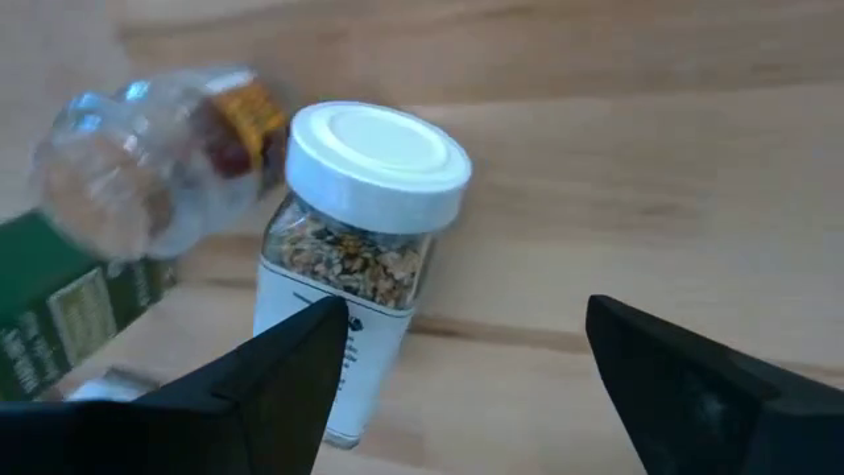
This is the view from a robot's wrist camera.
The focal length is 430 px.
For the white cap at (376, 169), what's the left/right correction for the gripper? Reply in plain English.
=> The side-to-side move that centers the gripper on the white cap at (376, 169) is 2.2 cm to the left.
